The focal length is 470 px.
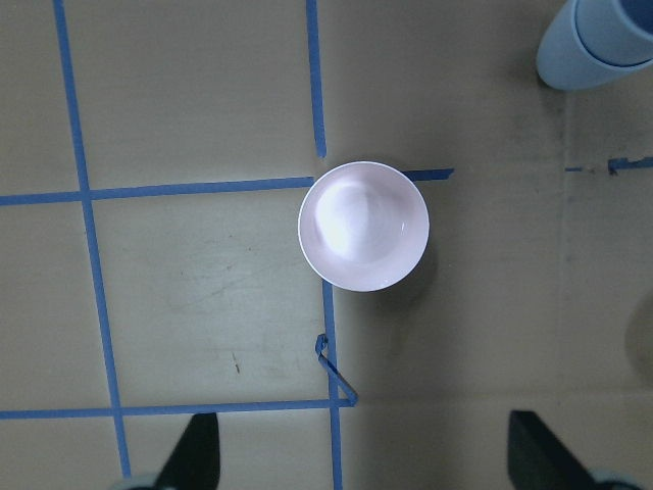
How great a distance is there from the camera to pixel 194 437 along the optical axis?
12.7 centimetres

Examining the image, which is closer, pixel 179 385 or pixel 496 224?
pixel 496 224

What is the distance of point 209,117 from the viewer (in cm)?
45.7

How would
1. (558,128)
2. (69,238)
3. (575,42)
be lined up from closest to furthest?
(575,42)
(558,128)
(69,238)

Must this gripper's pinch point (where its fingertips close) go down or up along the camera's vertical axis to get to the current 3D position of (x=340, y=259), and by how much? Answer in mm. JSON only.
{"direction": "up", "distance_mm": 43}

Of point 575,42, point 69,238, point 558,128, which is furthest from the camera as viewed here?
point 69,238

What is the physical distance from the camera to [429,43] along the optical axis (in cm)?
44.0

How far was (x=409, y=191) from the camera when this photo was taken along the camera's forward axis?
425mm

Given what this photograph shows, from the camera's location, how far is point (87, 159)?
46.8cm

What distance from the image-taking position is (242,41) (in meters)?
0.444

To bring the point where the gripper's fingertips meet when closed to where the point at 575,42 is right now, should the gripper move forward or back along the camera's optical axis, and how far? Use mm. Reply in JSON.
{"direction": "forward", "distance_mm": 187}

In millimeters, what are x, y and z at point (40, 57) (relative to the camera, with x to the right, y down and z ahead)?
(-279, -179, 451)

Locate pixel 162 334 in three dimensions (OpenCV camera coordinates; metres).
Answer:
(-0.178, 0.095, 0.499)

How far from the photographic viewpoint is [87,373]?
0.509 m

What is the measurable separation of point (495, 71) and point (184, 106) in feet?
0.977

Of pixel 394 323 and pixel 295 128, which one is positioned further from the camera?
pixel 394 323

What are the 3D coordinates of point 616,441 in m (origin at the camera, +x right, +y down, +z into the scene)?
(0.309, 0.213, 0.508)

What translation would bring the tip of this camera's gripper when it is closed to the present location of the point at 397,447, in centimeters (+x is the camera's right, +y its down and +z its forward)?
(6.1, 16.4, 35.5)

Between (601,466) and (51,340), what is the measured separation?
61.1cm

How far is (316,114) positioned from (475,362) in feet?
0.991

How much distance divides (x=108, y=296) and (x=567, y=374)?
0.488 metres

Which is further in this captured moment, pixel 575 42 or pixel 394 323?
pixel 394 323

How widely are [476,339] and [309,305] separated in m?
0.177

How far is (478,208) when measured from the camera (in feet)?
1.530

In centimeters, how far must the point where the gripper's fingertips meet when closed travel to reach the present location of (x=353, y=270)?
30.3

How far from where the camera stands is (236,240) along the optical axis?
0.478 m

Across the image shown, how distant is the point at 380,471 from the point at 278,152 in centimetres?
36.2
